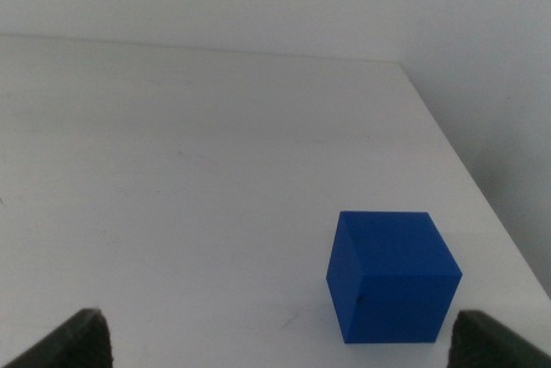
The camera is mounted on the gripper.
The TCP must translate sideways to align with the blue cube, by 2.4 inches to the right.
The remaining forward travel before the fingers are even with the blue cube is 5.6 inches.
